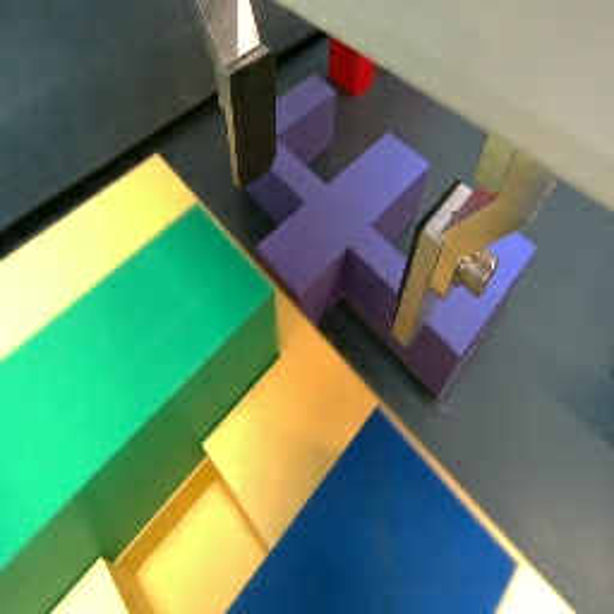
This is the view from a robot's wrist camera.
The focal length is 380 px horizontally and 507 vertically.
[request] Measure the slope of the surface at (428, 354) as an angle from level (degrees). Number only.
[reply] 88
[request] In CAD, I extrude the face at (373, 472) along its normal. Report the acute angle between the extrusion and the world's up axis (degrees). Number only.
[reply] 0
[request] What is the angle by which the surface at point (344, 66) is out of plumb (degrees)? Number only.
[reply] 1
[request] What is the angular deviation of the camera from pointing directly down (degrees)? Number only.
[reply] 36
